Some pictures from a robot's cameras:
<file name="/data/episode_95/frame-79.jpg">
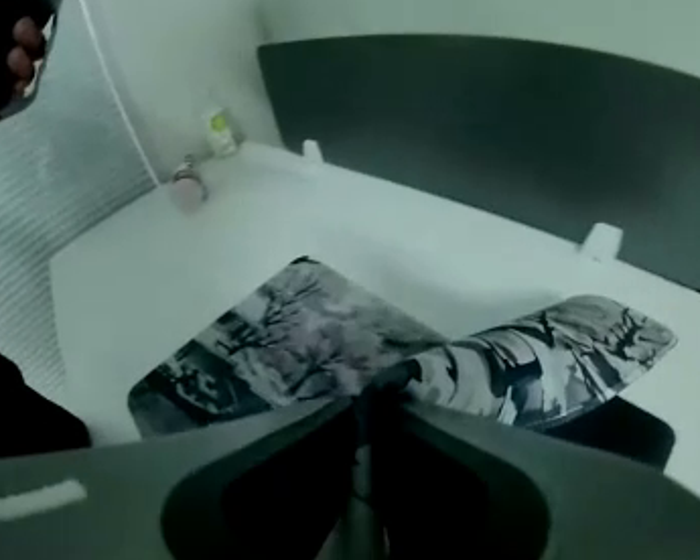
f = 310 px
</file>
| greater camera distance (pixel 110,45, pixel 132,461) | pixel 110,45 |
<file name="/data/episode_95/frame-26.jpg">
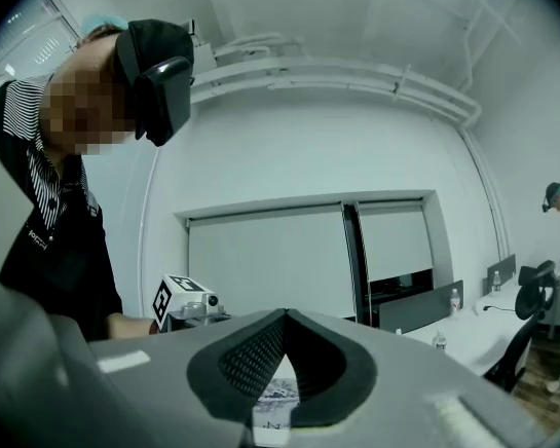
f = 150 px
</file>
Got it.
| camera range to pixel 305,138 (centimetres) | 117.6 |
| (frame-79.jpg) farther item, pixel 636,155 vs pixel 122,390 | pixel 122,390 |
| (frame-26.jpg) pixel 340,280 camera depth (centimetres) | 99.9 |
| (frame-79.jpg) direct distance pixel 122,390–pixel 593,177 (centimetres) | 64.3 |
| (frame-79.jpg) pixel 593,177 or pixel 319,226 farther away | pixel 319,226 |
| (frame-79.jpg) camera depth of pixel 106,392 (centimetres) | 35.7 |
